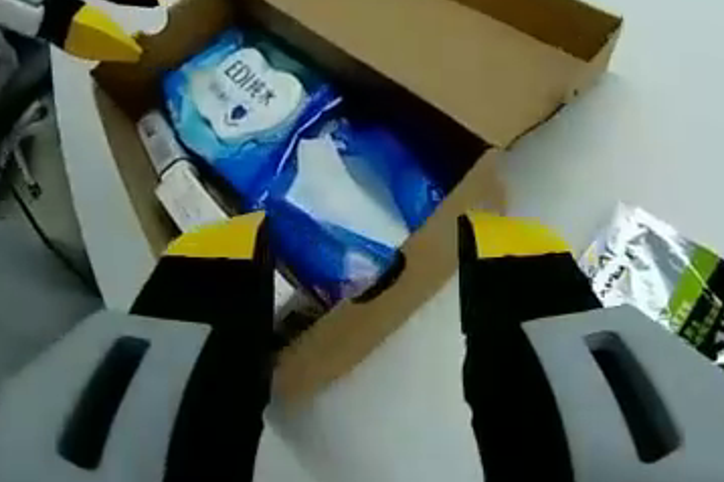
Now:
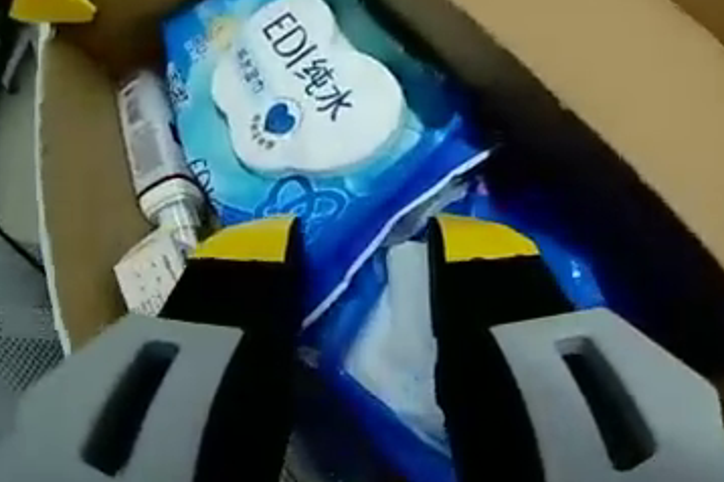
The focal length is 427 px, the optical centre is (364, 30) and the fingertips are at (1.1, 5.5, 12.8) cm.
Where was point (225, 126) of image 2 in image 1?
[208, 125]
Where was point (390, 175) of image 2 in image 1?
[294, 120]
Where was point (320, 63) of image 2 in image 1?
[258, 81]
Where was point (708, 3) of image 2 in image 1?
[504, 7]
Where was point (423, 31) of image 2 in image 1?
[312, 55]
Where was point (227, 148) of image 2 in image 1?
[210, 135]
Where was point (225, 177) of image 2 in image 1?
[211, 150]
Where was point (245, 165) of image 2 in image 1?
[222, 141]
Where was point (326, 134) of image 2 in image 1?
[264, 113]
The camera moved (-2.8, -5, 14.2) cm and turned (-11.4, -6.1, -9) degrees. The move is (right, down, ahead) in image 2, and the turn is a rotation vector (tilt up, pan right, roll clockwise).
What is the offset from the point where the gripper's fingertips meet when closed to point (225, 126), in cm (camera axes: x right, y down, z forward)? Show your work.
Match in image 1: (208, 125)
Lens distortion: small
With the camera's turn undone = (208, 125) rotated by (11.4, 6.1, 9) degrees = (254, 16)
Shift in y = 16 - 126 = -110 px
Pixels from centre = 16 - 30 = -14 px
Depth = (focal length · move down - pixels from centre · move ahead) / shift = (427 · (-5) - (-14) · 14.2) / (-110) = (-2135 - (-198.8)) / (-110) = -1936.2 / (-110) = 17.6 cm
Right of the camera ≈ -6.0 cm
Down from the camera ≈ 4.2 cm
Offset = (right, down, depth) - fingertips = (-6.0, 4.2, 17.6) - (1.1, 5.5, 12.8) = (-7.1, -1.3, 4.8) cm
Would closing now pinch that exact spot? no
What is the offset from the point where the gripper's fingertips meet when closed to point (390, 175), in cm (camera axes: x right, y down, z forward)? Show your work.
Match in image 1: (294, 120)
Lens distortion: small
With the camera's turn undone = (294, 120) rotated by (11.4, 6.1, 9) degrees = (335, 25)
Shift in y = 25 - 175 = -150 px
Pixels from centre = 25 - 30 = -5 px
Depth = (focal length · move down - pixels from centre · move ahead) / shift = (427 · (-5) - (-5) · 14.2) / (-150) = (-2135 - (-71)) / (-150) = -2064 / (-150) = 13.8 cm
Right of the camera ≈ 0.9 cm
Down from the camera ≈ 4.9 cm
Offset = (right, down, depth) - fingertips = (0.9, 4.9, 13.8) - (1.1, 5.5, 12.8) = (-0.2, -0.6, 1.0) cm
Would closing now pinch that exact spot? maybe
